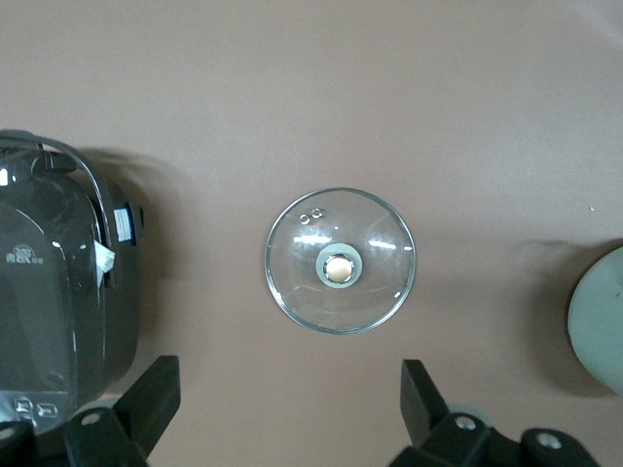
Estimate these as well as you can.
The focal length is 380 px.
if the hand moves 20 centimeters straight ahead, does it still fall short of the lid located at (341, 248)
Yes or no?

Yes.

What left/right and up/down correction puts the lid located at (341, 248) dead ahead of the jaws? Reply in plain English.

Adjust 5.0 centimeters to the right and 1.0 centimeters up.

